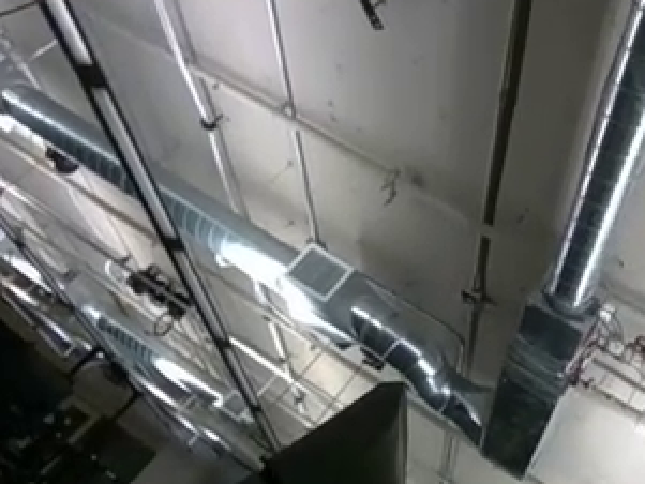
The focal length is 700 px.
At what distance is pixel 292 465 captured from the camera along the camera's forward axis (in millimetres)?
76

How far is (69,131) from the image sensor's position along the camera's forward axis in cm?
451.5

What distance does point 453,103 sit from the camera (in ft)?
8.912

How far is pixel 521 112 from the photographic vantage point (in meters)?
2.525

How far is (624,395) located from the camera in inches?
128.24

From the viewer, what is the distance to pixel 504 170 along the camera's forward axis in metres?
2.777

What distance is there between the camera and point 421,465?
212.05 inches
